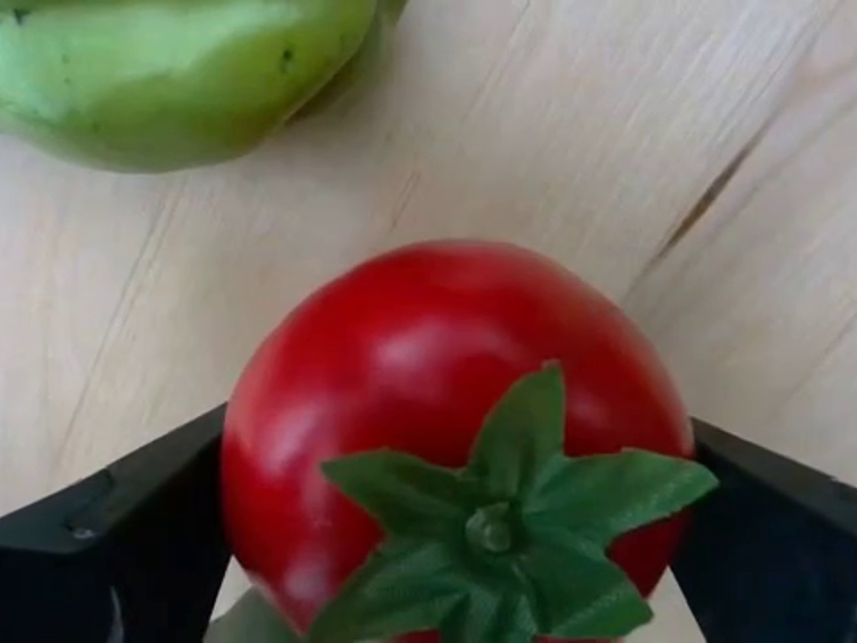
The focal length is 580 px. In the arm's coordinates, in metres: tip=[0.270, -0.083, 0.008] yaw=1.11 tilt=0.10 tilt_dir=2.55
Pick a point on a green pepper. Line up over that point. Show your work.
Green pepper: pixel (147, 86)
Spot straight below the gripper: (426, 428)
Error right in the picture ~ -0.036 m
Error up in the picture ~ 0.056 m
Picture right, in the arm's axes = (cos(yaw), sin(yaw)) = (cos(1.11), sin(1.11)) = (0.445, 0.896)
Picture up, in the arm's axes = (-sin(yaw), cos(yaw)) = (-0.896, 0.445)
Move = error right * picture right + error up * picture up = -0.036 * (0.445, 0.896) + 0.056 * (-0.896, 0.445) = (-0.066, -0.007) m
New position = tip + move = (0.270, -0.083) + (-0.066, -0.007) = (0.204, -0.090) m
Length of the move = sqrt((-0.066)**2 + (-0.007)**2) = 0.066 m
Lined up to begin with (within 0.02 m)? 0.066 >= 0.02, so no
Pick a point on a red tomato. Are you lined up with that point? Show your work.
Red tomato: pixel (381, 372)
Spot straight below the gripper: (426, 428)
Error right in the picture ~ -0.009 m
Error up in the picture ~ 0.023 m
Picture right, in the arm's axes = (cos(yaw), sin(yaw)) = (cos(1.11), sin(1.11)) = (0.445, 0.896)
Picture up, in the arm's axes = (-sin(yaw), cos(yaw)) = (-0.896, 0.445)
Move = error right * picture right + error up * picture up = -0.009 * (0.445, 0.896) + 0.023 * (-0.896, 0.445) = (-0.025, 0.002) m
New position = tip + move = (0.270, -0.083) + (-0.025, 0.002) = (0.245, -0.081) m
Length of the move = sqrt((-0.025)**2 + 0.002**2) = 0.025 m
Lined up (within 0.02 m)? 0.025 >= 0.02, so no
